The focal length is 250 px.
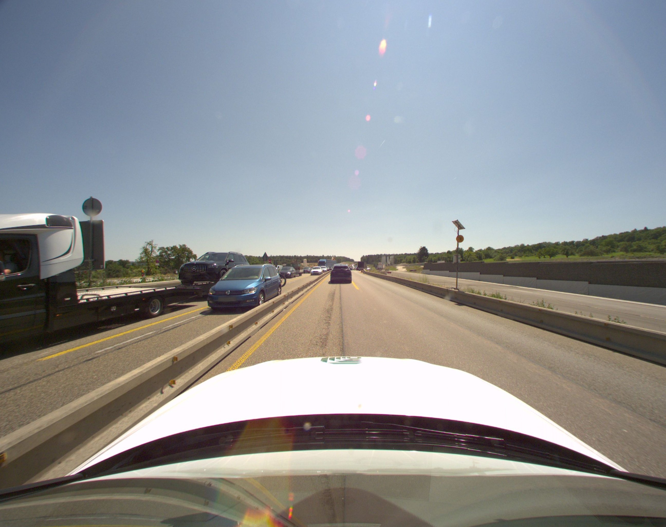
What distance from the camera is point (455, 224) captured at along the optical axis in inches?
472

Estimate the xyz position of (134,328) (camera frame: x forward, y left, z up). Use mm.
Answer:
(6445, 5247, -1698)

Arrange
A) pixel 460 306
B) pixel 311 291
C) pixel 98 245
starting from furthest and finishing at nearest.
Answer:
pixel 311 291, pixel 460 306, pixel 98 245

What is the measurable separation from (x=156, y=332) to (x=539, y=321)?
951 cm

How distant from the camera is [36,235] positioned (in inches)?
189

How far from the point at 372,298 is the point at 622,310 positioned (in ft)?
83.2

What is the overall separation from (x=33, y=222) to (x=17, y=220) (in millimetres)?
838

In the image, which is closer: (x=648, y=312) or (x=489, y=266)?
(x=648, y=312)

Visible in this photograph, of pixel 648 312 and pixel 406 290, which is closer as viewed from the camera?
pixel 406 290

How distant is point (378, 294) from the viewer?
12.9 metres

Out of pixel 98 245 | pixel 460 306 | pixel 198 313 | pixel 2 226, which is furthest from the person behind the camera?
pixel 460 306

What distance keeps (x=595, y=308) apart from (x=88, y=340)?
3339cm

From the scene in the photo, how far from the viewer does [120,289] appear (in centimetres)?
863

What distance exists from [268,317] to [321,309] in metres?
2.10

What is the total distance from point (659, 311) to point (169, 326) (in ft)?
119

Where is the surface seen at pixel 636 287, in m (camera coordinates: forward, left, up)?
(31.60, -37.85, -3.19)

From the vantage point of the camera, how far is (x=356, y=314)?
7574 mm

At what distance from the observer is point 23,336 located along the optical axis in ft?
15.1

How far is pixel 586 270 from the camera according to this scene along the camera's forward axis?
38350 mm

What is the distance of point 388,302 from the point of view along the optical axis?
33.0ft

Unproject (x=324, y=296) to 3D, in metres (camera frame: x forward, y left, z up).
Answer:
(12.33, 0.66, -1.66)

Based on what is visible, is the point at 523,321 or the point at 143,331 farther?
the point at 523,321

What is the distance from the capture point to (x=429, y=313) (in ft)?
25.7
